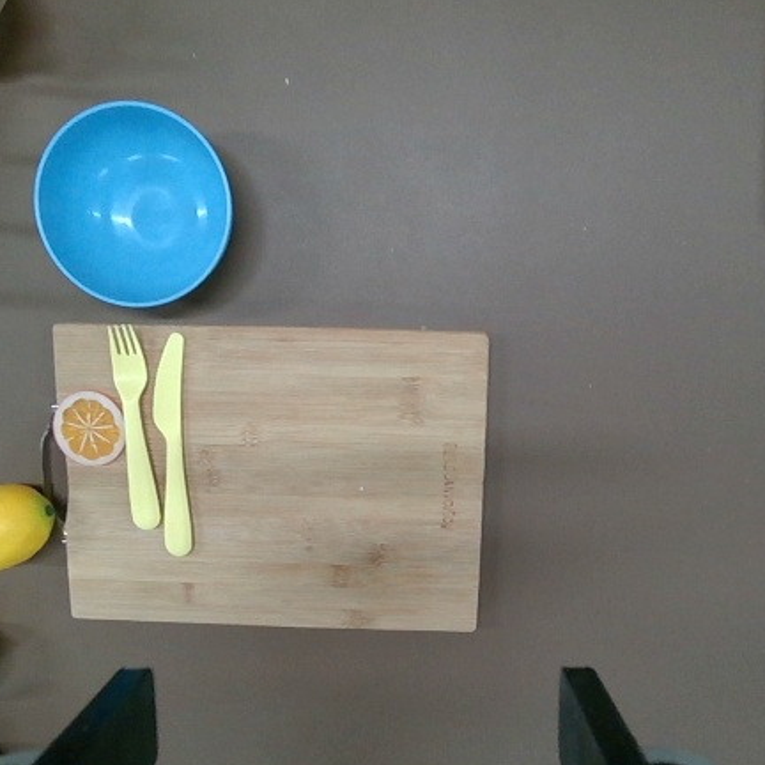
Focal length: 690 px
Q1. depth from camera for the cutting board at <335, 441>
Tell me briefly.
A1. About 52.4 cm.

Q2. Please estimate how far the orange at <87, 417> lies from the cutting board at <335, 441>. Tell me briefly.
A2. They're about 19.0 cm apart.

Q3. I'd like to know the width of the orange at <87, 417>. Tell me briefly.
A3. It's about 5.3 cm across.

